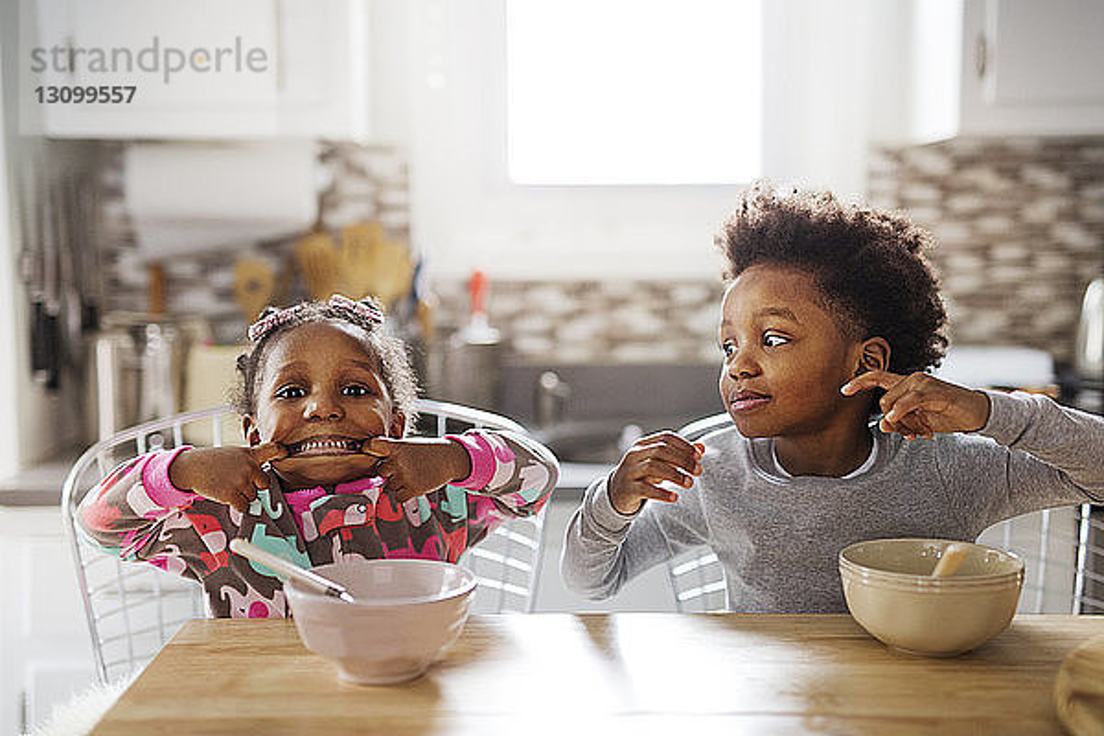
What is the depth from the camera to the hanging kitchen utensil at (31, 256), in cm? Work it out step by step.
Edge pixels: (25, 161), (35, 377)
Physical size across the line of sight ~ 38.0 cm
Size in pixels = sqrt((35 - 25)**2 + (377 - 161)**2) = 216 px
Focal length ~ 1140 px
Distance = focal length * physical size / size in pixels = 1140 * 38.0 / 216 = 200.6 cm
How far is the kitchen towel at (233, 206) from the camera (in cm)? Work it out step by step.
Edge pixels: (125, 202), (316, 196)
Physical size across the line of sight ~ 36.5 cm
Size in pixels = sqrt((316 - 125)**2 + (202 - 196)**2) = 191 px
Distance = focal length * physical size / size in pixels = 1140 * 36.5 / 191 = 217.9 cm
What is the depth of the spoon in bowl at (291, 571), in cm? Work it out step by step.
Edge pixels: (229, 544), (353, 601)
Physical size across the line of sight ~ 10.4 cm
Size in pixels = sqrt((353 - 229)**2 + (601 - 544)**2) = 136 px
Distance = focal length * physical size / size in pixels = 1140 * 10.4 / 136 = 87.2 cm
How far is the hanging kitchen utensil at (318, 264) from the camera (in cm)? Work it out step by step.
Edge pixels: (312, 229), (324, 298)
Physical size across the line of sight ~ 14.1 cm
Size in pixels = sqrt((324 - 312)**2 + (298 - 229)**2) = 70 px
Distance = focal length * physical size / size in pixels = 1140 * 14.1 / 70 = 229.6 cm
